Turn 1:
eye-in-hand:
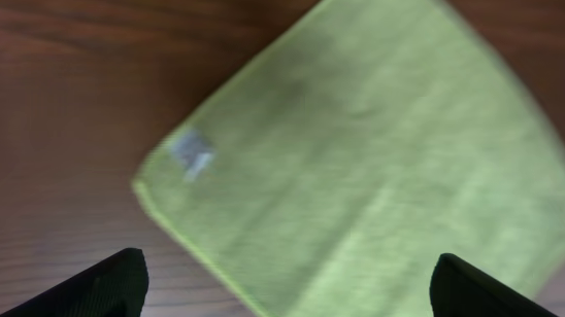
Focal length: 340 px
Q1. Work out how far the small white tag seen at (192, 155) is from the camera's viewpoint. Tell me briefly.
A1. Approximately 9.1 in.

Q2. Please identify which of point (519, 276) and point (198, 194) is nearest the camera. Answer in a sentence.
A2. Pretty sure it's point (198, 194).

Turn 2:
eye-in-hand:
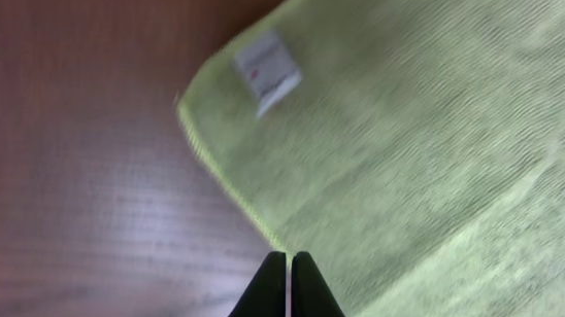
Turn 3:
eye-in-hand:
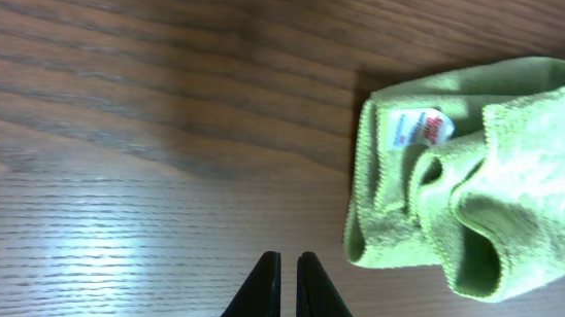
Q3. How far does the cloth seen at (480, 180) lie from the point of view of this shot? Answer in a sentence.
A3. It's 6.7 in away.

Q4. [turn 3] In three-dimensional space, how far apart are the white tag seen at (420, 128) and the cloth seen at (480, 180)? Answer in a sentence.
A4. It's about 1.8 in.

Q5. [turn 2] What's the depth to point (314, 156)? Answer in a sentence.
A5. Point (314, 156) sits about 6.3 in away.

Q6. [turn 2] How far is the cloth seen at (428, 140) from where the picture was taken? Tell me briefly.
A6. Around 6.5 in.

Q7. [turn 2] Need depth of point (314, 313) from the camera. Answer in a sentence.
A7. I'd estimate 2.4 in.

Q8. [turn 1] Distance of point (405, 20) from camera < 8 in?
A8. no

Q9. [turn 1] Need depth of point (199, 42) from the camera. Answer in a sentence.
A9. I'd estimate 9.3 in.

